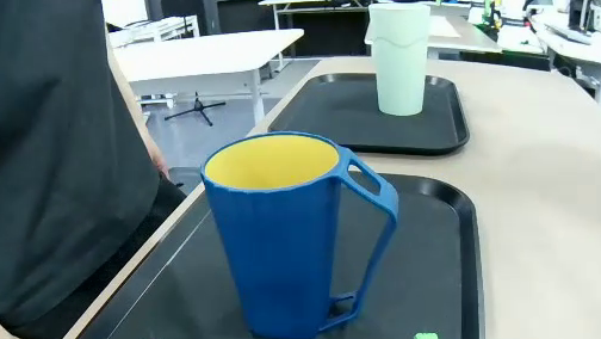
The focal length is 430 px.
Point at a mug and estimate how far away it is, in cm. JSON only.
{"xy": [265, 198], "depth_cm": 20.6}
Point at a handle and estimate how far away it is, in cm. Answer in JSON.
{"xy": [388, 204], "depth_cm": 22.0}
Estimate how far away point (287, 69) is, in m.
4.410
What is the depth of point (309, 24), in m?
4.225
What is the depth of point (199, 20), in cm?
468.9
